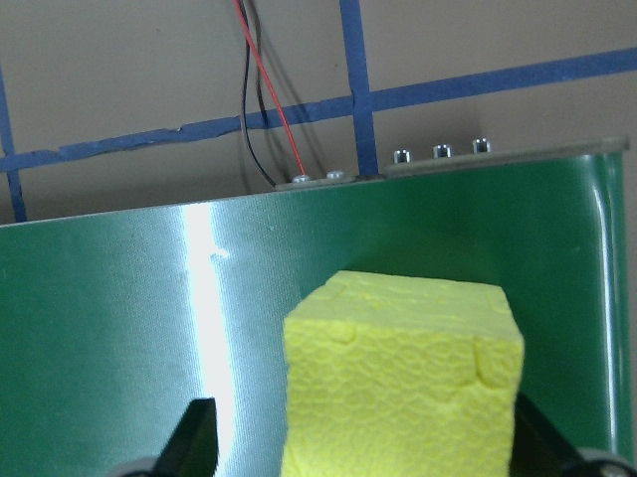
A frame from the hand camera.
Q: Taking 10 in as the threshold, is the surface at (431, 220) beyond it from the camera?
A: No.
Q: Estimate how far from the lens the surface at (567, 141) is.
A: 8.4 in.
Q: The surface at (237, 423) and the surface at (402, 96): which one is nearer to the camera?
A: The surface at (237, 423).
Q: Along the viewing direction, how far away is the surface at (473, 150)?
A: 8.8 in.
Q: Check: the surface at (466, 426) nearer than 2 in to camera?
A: No.
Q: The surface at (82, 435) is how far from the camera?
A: 8.8 in.
